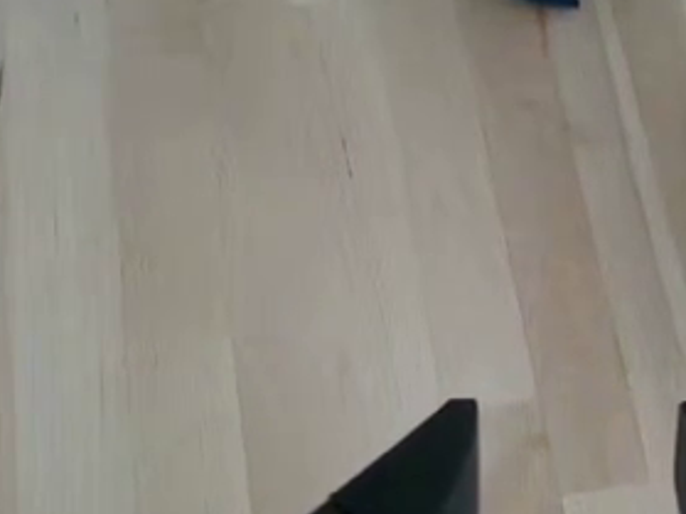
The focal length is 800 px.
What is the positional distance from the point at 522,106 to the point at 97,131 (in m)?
0.22

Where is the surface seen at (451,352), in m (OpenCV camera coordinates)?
(0.053, 0.047, 0.387)

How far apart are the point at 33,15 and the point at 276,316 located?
20.5 cm

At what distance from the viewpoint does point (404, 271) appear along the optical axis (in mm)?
403

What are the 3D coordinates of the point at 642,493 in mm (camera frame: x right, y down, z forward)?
(143, 114, 360)

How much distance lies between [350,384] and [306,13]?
0.21 m

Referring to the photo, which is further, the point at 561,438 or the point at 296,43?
the point at 296,43

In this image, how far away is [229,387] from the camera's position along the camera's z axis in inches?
15.09

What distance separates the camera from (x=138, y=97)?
0.44 metres

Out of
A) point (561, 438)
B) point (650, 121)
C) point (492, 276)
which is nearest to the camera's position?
point (561, 438)

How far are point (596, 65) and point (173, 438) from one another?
302mm

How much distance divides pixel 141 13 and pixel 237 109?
0.248ft

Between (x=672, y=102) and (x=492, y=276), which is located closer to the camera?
(x=492, y=276)

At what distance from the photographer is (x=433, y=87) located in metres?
0.44

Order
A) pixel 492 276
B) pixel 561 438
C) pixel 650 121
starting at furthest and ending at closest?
pixel 650 121, pixel 492 276, pixel 561 438

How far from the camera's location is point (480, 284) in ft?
1.31

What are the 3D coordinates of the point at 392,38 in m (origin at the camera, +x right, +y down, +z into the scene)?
(0.029, -0.121, 0.454)

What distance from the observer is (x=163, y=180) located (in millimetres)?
422

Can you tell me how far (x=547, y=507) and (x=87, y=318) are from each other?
0.23m

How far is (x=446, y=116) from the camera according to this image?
436 mm

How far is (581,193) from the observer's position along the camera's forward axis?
1.374 feet

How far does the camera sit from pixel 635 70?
0.45m

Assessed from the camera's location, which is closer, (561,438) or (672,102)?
(561,438)
